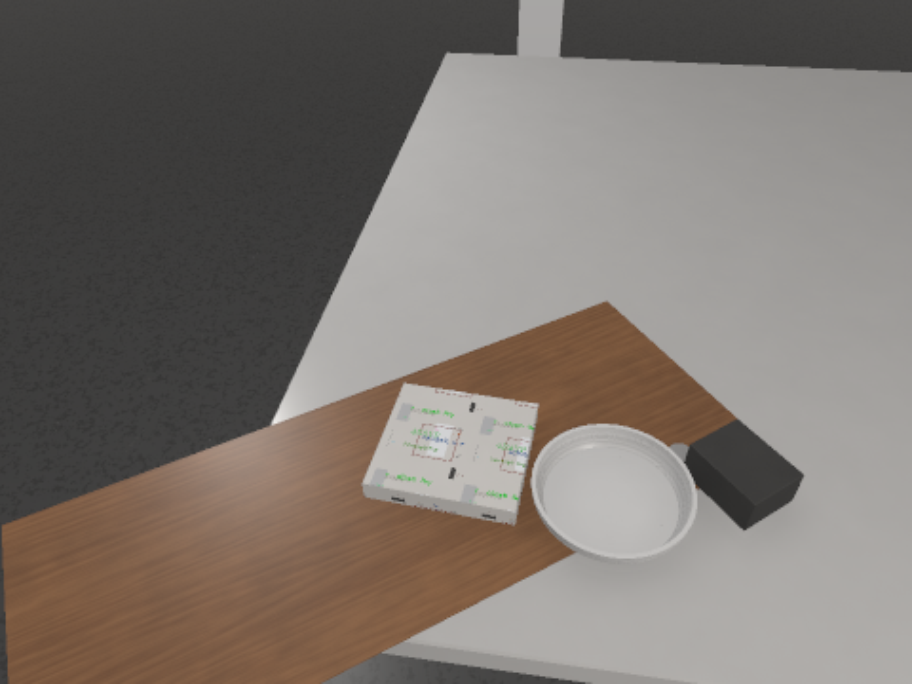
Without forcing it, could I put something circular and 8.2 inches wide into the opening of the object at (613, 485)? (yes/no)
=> No.
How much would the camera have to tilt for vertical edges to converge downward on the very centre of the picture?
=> 48°.
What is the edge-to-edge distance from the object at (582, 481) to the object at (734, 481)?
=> 0.3 inches.
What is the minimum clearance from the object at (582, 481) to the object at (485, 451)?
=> 0.3 inches.
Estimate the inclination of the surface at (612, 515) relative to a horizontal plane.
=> 0°.
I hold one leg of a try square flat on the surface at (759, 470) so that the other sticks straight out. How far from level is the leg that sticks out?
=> 90°.
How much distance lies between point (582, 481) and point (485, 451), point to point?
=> 3.5 inches.
